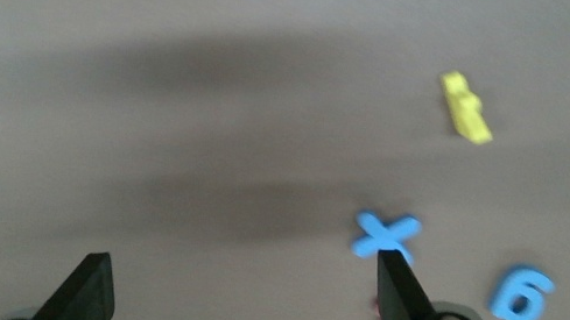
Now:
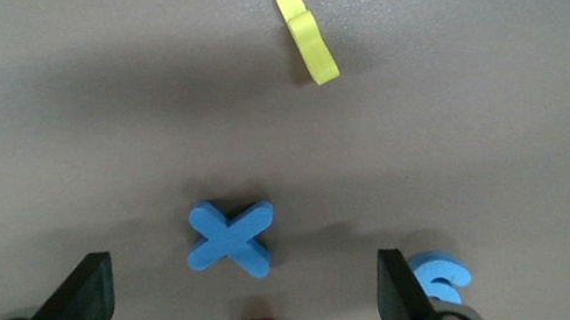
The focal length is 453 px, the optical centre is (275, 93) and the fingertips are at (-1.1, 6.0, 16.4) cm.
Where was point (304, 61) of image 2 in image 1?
[459, 123]
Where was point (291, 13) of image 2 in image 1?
[457, 92]
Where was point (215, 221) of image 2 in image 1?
[379, 225]
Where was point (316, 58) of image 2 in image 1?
[473, 126]
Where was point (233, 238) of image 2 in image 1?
[389, 238]
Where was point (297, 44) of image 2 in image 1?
[454, 110]
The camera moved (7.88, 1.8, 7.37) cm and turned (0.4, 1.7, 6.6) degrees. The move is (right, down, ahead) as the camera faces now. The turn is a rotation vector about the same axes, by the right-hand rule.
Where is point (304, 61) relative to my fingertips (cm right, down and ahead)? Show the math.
Match in image 1: (459, 123)
Lens distortion: small
With the camera's turn undone = (459, 123) rotated by (-0.4, -1.7, -6.6) degrees = (446, 105)
Shift in x = 446 - 304 = 142 px
Pixels from centre = 446 - 275 = 171 px
Depth = (focal length * move right - pixels from centre * move ahead) / shift = (453 * 7.88 - 171 * 7.37) / 142 = (3569.64 - 1260.27) / 142 = 2309.37 / 142 = 16.3 cm
Right of the camera = (x - centre x) * depth / focal length = (304 - 275) * 16.3 / 453 = 1.0 cm
Down from the camera = (y - centre y) * depth / focal length = (61 - 93) * 16.3 / 453 = -1.2 cm
Offset = (right, down, depth) - fingertips = (1.0, -1.2, 16.3) - (-1.1, 6.0, 16.4) = (2.1, -7.2, -0.1) cm
Would closing now pinch that exact spot? no
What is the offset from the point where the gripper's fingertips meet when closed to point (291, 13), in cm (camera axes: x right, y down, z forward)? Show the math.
Match in image 1: (457, 92)
Lens distortion: small
With the camera's turn undone = (457, 92) rotated by (-0.4, -1.7, -6.6) degrees = (440, 75)
Shift in x = 440 - 291 = 149 px
Pixels from centre = 440 - 275 = 165 px
Depth = (focal length * move right - pixels from centre * move ahead) / shift = (453 * 7.88 - 165 * 7.37) / 149 = (3569.64 - 1216.05) / 149 = 2353.59 / 149 = 15.8 cm
Right of the camera = (x - centre x) * depth / focal length = (291 - 275) * 15.8 / 453 = 0.6 cm
Down from the camera = (y - centre y) * depth / focal length = (13 - 93) * 15.8 / 453 = -2.8 cm
Offset = (right, down, depth) - fingertips = (0.6, -2.8, 15.8) - (-1.1, 6.0, 16.4) = (1.7, -8.8, -0.6) cm
Would closing now pinch that exact spot? no
